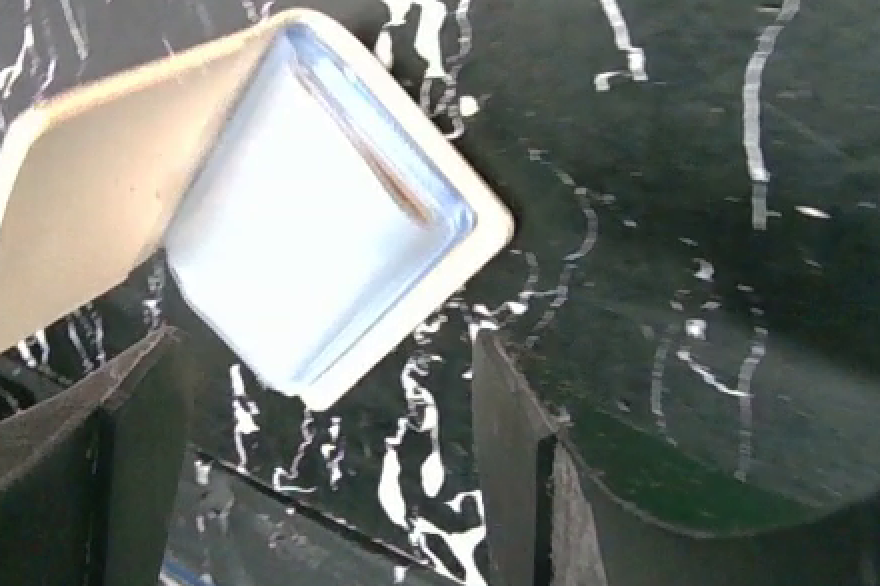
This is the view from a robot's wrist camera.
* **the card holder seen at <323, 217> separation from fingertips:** 8.6 centimetres.
